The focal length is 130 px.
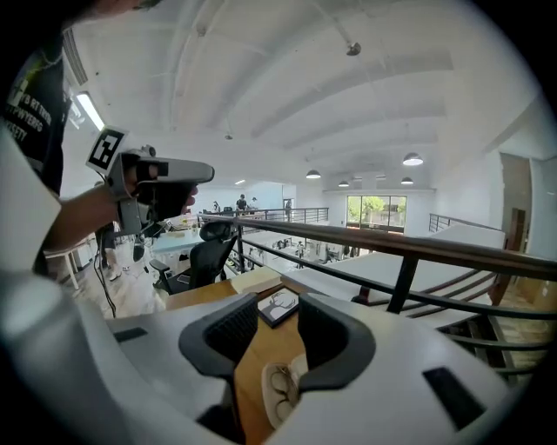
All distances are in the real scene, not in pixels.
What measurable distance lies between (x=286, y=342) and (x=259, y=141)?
208.96 inches

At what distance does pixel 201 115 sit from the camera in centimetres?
236.8

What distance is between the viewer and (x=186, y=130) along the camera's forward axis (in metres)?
2.746

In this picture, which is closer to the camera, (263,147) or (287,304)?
(287,304)

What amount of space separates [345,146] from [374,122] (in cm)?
172.1

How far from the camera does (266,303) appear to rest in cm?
47.9

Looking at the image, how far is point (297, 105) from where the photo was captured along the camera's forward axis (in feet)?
8.273

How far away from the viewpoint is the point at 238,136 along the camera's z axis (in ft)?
12.363

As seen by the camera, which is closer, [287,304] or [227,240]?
[287,304]

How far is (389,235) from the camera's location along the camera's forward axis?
0.411 meters

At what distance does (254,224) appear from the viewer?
1056mm

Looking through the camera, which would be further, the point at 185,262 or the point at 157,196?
the point at 185,262

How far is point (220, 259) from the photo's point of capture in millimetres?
1025

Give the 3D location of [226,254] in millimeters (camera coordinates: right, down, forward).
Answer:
(-452, 231, 1081)

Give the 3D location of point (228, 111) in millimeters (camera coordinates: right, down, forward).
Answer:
(-1216, -2785, 2447)

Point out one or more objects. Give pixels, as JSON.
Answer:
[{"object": "glasses", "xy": [281, 388]}]

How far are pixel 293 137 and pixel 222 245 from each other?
4.663 metres

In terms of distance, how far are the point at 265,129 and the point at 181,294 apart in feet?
14.568
